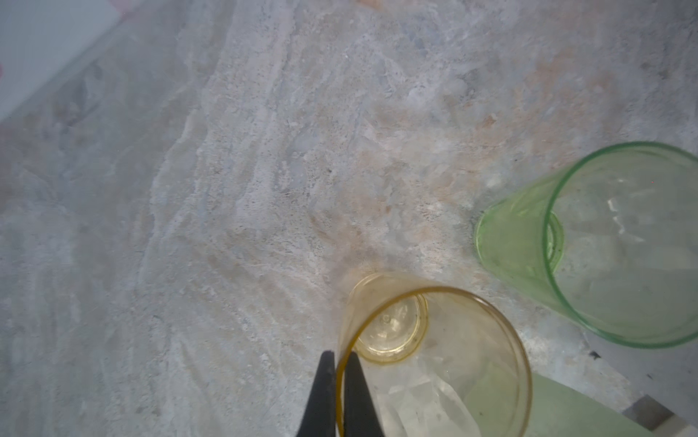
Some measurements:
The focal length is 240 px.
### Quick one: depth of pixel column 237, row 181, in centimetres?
18.8 cm

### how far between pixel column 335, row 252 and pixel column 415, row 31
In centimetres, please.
16.6 cm

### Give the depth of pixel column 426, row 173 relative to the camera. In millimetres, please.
179 mm

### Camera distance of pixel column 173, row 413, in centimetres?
18.4 cm

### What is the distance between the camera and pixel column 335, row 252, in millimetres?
181 mm

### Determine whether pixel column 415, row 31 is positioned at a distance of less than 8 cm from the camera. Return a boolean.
False

